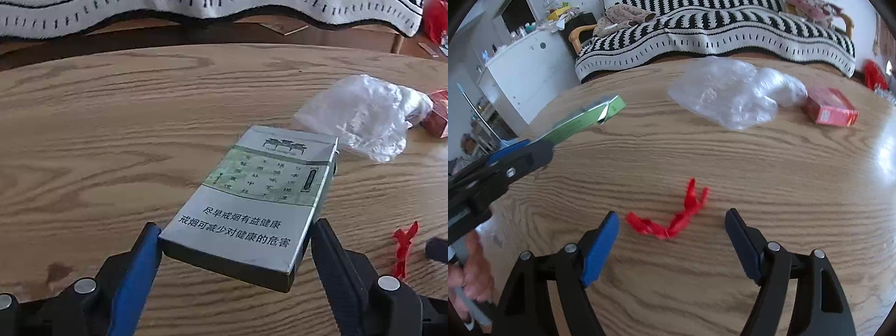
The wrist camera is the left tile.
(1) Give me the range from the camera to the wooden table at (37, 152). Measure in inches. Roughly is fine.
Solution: 9 in
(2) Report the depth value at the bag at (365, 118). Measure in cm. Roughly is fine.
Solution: 24 cm
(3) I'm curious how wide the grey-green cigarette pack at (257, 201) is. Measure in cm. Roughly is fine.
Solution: 5 cm
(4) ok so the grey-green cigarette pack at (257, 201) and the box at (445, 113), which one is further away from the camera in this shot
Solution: the box
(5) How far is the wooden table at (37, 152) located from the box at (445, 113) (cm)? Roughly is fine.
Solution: 43 cm
